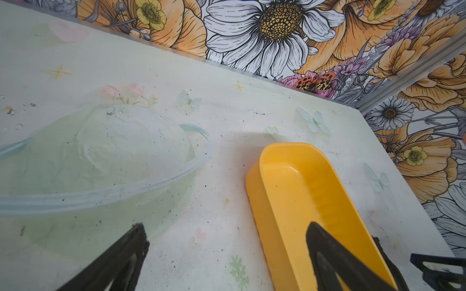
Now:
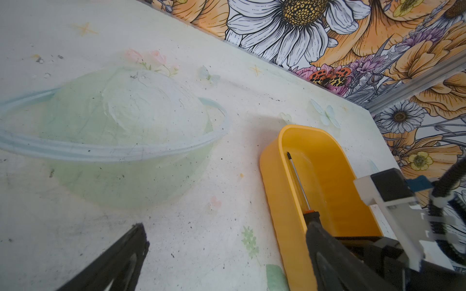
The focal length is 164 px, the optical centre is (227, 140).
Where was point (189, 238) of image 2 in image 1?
[173, 278]
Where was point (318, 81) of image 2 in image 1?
[305, 87]
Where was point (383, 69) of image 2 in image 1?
[367, 70]
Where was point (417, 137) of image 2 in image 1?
[409, 132]
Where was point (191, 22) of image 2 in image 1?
[171, 47]
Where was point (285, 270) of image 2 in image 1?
out of view
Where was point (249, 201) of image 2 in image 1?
[237, 227]
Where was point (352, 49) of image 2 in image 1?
[333, 55]
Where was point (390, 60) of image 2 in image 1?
[372, 61]
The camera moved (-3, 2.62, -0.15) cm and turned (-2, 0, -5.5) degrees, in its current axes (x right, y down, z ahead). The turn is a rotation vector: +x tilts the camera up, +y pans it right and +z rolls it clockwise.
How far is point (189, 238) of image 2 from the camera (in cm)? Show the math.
In image 1: (173, 278)
Lens distortion: small, but non-square pixels can throw off triangulation
Depth ≈ 18.7 cm
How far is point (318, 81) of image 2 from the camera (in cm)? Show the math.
In image 1: (305, 87)
Lens distortion: small
Corrected for the turn = (305, 87) rotated by (2, 0, 5.5) degrees = (311, 88)
Parallax in x = 311 - 318 = -7 px, too small to triangulate
Depth ≈ 58.3 cm
